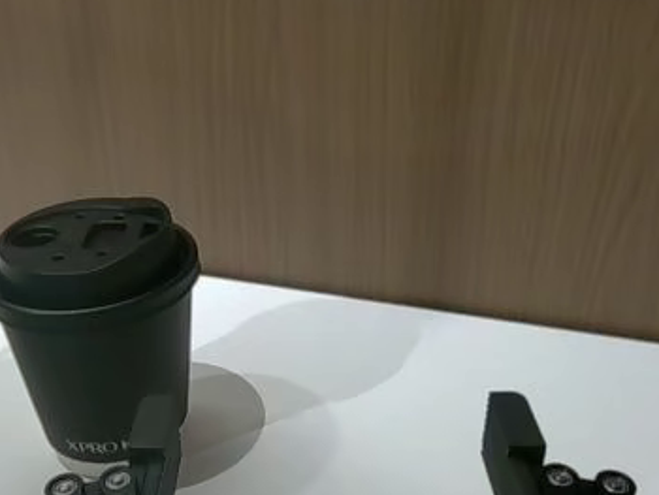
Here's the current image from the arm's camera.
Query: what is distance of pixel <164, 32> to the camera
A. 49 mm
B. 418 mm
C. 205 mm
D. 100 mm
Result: B
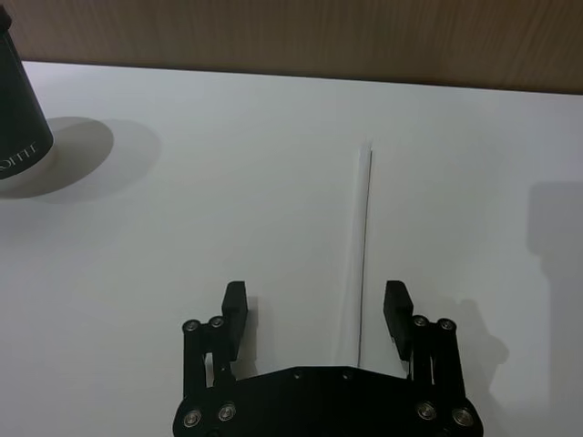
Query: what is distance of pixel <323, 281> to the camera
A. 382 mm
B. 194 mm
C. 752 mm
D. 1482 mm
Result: B
